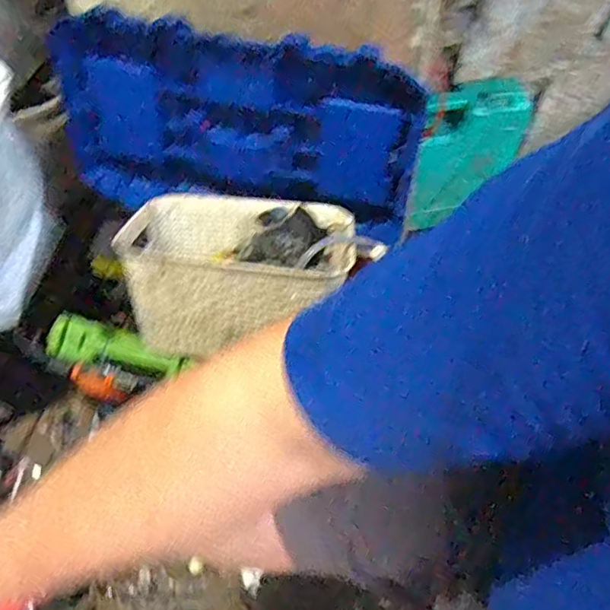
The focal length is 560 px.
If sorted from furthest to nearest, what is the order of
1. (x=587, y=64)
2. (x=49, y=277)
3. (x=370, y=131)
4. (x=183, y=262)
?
1. (x=587, y=64)
2. (x=49, y=277)
3. (x=370, y=131)
4. (x=183, y=262)

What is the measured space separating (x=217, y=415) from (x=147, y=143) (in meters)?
0.609

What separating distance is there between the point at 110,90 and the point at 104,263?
245 millimetres

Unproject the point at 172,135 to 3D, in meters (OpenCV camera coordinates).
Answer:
(-0.186, -0.238, 0.780)

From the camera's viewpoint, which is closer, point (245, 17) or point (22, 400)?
point (245, 17)

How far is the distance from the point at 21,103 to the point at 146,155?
0.581ft

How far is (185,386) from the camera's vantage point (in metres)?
0.305

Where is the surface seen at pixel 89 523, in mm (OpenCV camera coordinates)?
(-127, 129, 329)

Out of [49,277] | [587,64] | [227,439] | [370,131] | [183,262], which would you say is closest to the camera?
[227,439]

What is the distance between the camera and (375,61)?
0.641m

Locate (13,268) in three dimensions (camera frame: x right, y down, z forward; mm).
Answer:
(-383, -48, 732)

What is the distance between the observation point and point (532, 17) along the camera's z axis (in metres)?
0.814

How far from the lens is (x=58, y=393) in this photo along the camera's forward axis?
874mm

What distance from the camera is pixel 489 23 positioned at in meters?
0.803

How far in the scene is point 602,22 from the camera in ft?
2.857

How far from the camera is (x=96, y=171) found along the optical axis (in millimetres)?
815

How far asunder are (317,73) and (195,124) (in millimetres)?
196

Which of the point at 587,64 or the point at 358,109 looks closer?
the point at 358,109

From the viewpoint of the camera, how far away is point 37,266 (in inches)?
30.94

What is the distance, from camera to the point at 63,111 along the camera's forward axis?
77.5 cm

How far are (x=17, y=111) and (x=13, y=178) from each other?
0.119 metres

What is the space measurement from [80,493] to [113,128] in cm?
60.0

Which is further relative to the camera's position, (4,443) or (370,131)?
(4,443)
